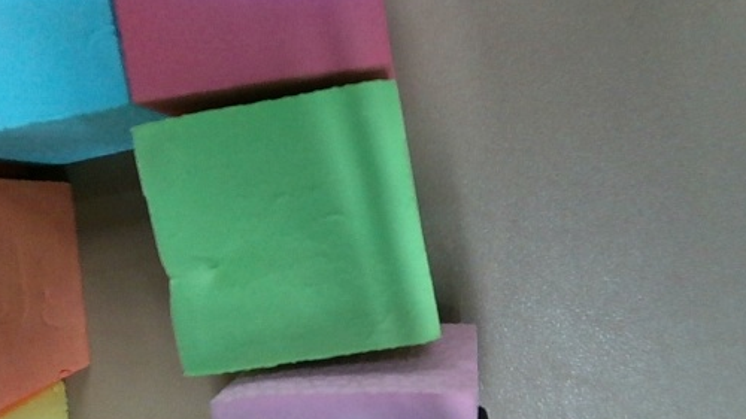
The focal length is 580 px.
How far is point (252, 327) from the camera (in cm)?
13.0
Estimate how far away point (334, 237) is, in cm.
12.8
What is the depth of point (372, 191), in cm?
12.8
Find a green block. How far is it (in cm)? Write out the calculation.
Location: (284, 206)
Endpoints: (159, 254), (416, 209)
Apparent size = √((416 − 159)² + (254 − 209)²) = 261 px
Physical size ≈ 5.9 cm
Distance = focal length × physical size ÷ apparent size = 580 × 5.9 ÷ 261 = 13.1 cm
